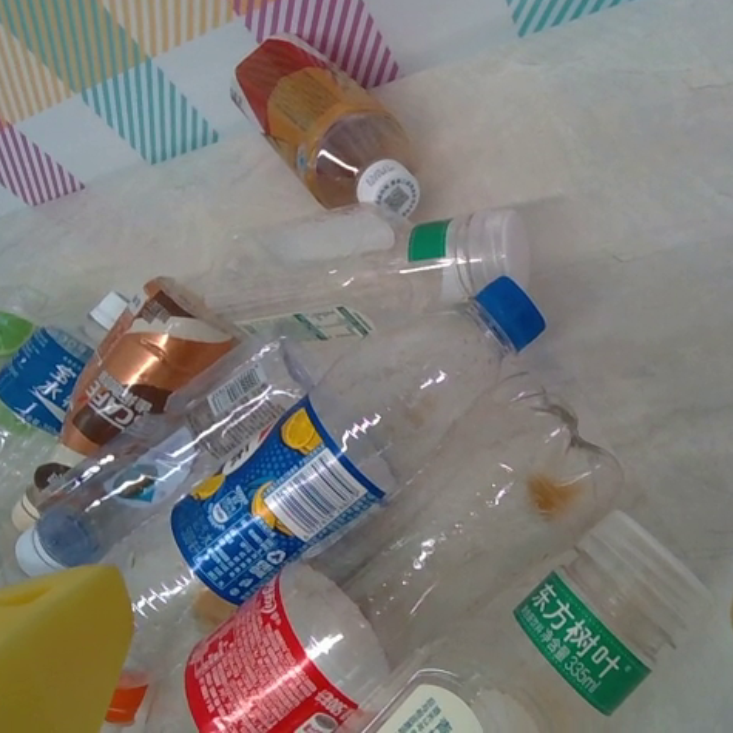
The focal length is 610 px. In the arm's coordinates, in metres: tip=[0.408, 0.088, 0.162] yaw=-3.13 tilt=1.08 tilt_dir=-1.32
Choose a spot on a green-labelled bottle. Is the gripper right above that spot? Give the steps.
Green-labelled bottle: pixel (599, 633)
Going straight down, the gripper lands at: (575, 663)
Error right in the image: about 0.008 m
Error up in the image: about 0.007 m
Image right, in the arm's axes = (cos(yaw), sin(yaw)) = (cos(-3.13), sin(-3.13)) = (-1.000, -0.012)
Image up, in the arm's axes = (-sin(yaw), cos(yaw)) = (0.012, -1.000)
Move = error right * image right + error up * image up = 0.008 * (-1.000, -0.012) + 0.007 * (0.012, -1.000) = (-0.008, -0.007) m
Goal = tip + move = (0.408, 0.088) + (-0.008, -0.007) = (0.400, 0.081) m
Length of the move = sqrt((-0.008)^2 + (-0.007)^2) = 0.011 m
Lined up (within 0.02 m)? 0.011 < 0.02, so yes
